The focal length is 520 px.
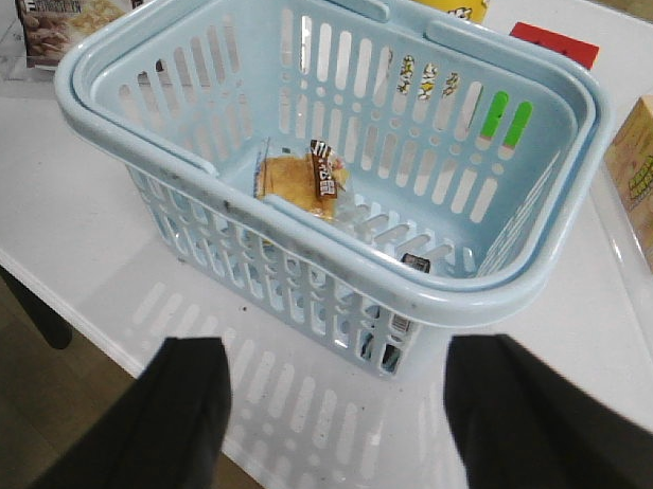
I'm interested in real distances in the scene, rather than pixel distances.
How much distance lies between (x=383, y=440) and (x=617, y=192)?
0.353 metres

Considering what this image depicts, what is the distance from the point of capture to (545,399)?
8.6 centimetres

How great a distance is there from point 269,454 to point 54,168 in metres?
0.353

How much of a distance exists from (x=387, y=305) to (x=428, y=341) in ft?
0.251

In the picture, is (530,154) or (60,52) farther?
(60,52)

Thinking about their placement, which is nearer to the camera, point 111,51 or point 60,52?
point 111,51

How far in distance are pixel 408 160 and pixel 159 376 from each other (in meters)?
0.412

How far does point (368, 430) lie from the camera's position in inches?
15.21

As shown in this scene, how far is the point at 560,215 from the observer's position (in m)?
0.272

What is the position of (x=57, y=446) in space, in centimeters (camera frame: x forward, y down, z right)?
(110.3, 42.0, -55.9)

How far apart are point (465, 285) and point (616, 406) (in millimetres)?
255

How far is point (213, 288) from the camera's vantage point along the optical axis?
17.65 inches

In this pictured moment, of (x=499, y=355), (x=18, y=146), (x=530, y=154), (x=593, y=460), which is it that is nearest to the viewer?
(x=593, y=460)

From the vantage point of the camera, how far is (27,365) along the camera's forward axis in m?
1.202

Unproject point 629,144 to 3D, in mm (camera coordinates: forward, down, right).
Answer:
(517, -99, 298)

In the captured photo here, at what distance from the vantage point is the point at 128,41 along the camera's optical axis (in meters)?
0.351

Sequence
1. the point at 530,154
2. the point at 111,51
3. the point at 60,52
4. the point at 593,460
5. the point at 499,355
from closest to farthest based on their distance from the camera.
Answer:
1. the point at 593,460
2. the point at 499,355
3. the point at 111,51
4. the point at 530,154
5. the point at 60,52

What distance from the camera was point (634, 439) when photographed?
75 mm

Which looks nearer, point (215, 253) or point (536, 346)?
point (215, 253)

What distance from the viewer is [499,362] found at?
101 mm

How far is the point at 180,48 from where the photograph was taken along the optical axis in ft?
1.286

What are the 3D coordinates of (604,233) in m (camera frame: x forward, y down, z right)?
(0.512, -0.011, 0.270)

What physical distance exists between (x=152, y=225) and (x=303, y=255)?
10.61 inches
